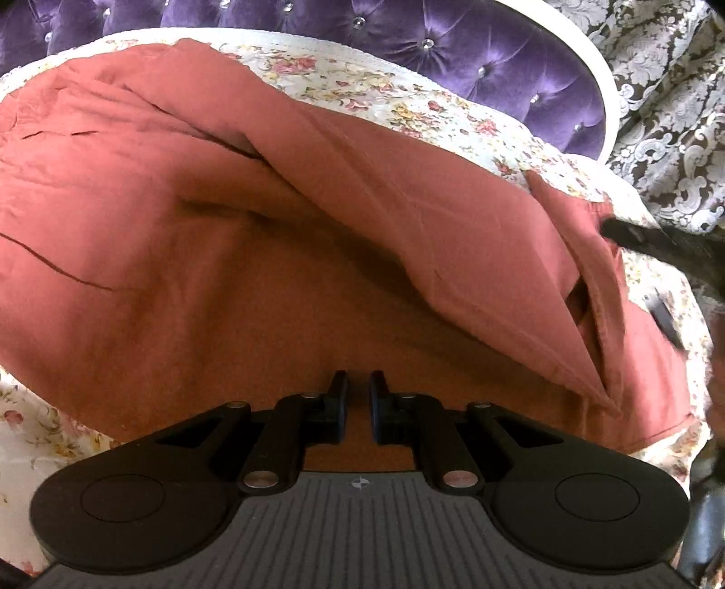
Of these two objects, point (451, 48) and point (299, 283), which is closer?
point (299, 283)

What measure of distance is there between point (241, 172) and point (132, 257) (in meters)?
0.080

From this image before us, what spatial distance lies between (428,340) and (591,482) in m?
0.143

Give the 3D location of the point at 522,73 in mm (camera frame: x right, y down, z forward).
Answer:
(247, -349, 382)

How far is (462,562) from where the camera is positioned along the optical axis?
40 mm

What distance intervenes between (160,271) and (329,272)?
0.308 feet

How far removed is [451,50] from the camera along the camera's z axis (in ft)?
1.214

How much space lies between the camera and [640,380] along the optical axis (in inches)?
9.73

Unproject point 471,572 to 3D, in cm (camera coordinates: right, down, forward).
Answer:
(1.7, 4.1, 3.7)

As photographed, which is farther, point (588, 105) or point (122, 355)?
point (588, 105)

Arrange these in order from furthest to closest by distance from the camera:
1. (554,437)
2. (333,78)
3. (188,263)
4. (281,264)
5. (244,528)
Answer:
(333,78), (281,264), (188,263), (554,437), (244,528)

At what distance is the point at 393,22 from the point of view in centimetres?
34.5

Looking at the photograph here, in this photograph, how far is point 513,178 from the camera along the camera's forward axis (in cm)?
32.9

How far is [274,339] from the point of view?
0.166 m

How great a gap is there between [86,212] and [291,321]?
5.73 inches

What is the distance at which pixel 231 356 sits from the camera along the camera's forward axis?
155 millimetres

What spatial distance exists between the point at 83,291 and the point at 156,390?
6.9 cm

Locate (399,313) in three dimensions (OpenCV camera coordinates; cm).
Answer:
(2.3, 0.6, 19.4)

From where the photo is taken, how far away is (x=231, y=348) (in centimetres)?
15.6

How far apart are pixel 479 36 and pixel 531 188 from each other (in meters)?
0.254

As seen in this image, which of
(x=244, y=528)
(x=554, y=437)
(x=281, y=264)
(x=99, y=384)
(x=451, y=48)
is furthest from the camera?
(x=451, y=48)

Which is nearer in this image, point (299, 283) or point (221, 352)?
point (221, 352)

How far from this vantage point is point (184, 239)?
166 mm
